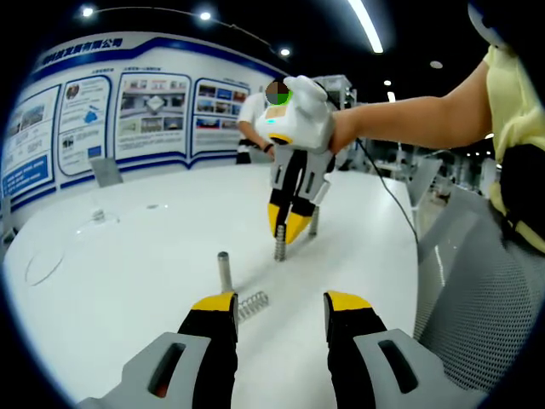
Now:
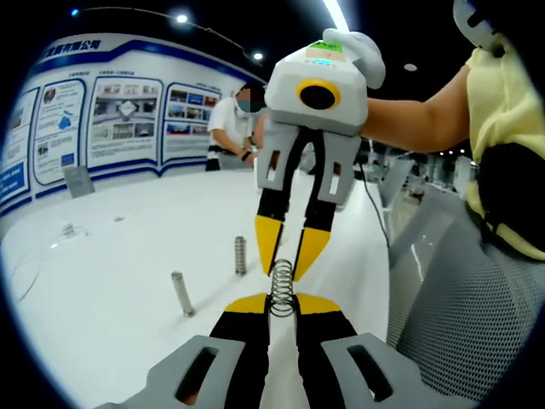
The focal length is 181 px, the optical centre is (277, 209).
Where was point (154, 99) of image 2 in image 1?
[182, 94]
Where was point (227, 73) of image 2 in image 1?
[255, 69]
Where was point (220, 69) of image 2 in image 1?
[247, 65]
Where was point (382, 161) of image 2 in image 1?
[410, 160]
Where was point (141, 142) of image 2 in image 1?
[170, 135]
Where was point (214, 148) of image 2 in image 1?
[244, 142]
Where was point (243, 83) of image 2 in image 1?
[271, 78]
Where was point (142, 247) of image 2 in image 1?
[178, 233]
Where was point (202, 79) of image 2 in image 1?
[230, 75]
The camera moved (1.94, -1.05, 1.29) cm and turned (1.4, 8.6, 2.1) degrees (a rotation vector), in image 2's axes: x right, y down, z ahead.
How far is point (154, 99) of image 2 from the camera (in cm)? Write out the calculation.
Match in image 1: (182, 94)
Lens distortion: too large to triangulate
Depth by eye ≈ 147.5 cm
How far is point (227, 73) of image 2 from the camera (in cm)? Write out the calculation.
Match in image 1: (255, 69)
Lens distortion: too large to triangulate
Depth by eye ≈ 222.6 cm
